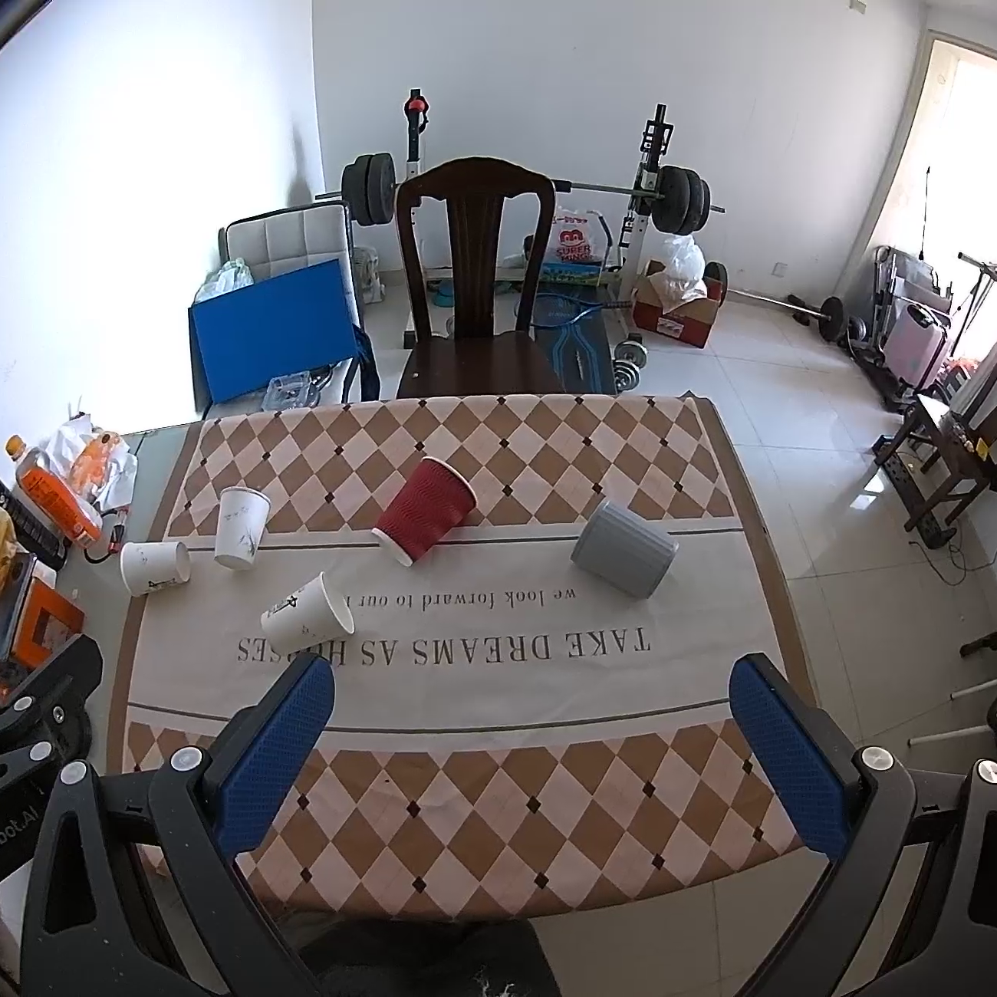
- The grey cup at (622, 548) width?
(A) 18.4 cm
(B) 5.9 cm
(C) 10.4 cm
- C
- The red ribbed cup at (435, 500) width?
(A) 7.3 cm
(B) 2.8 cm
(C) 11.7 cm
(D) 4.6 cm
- A
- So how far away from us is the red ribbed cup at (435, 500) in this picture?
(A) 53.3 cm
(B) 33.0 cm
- A
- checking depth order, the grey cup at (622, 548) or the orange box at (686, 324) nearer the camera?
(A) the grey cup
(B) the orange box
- A
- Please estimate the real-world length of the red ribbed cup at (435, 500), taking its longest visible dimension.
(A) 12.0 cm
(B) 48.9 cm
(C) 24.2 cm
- A
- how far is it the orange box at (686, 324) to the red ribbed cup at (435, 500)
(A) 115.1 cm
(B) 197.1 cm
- B
